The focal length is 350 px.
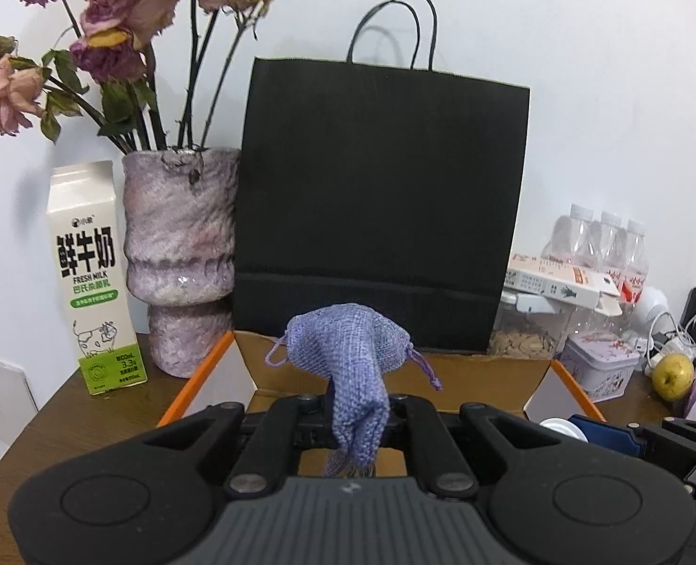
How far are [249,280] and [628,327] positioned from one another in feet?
1.786

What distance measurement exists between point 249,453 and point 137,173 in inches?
11.44

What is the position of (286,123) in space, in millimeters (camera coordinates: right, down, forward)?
(-53, -136, 276)

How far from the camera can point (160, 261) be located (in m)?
0.286

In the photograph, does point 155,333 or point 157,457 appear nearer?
point 157,457

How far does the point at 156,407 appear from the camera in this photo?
298mm

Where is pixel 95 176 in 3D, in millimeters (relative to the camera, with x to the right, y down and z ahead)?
(-242, -104, 262)

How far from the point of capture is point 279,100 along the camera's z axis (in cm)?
26.9

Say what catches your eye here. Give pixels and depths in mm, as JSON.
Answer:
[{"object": "open cardboard box", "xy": [486, 385], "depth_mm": 320}, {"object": "milk carton", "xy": [93, 282], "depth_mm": 267}, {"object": "black paper bag", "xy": [383, 207], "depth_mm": 296}, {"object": "purple woven drawstring pouch", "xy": [354, 357], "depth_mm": 116}]

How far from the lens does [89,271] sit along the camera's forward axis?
26.2 centimetres

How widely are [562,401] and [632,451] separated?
0.537ft

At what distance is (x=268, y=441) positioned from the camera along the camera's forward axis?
7.4 centimetres

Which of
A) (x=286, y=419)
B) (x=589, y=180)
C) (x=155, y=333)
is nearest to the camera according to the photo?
(x=286, y=419)

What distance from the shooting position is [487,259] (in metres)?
0.302

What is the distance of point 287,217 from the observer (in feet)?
0.985

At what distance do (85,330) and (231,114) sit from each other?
0.290 m

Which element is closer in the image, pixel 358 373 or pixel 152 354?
pixel 358 373

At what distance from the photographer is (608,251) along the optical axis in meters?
0.410
